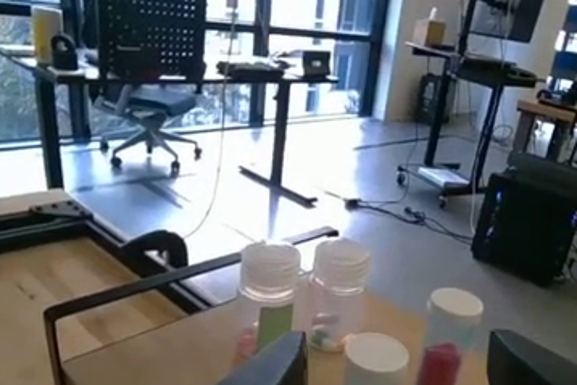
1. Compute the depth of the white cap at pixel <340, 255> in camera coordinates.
Somewhere near 293 millimeters.
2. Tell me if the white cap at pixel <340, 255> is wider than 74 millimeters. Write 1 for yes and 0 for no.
0
